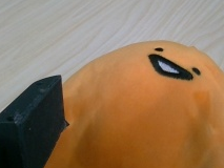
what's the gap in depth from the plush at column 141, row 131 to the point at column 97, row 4 9.0 inches
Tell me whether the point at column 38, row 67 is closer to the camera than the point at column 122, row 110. no
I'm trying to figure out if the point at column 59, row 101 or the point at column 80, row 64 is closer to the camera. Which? the point at column 59, row 101
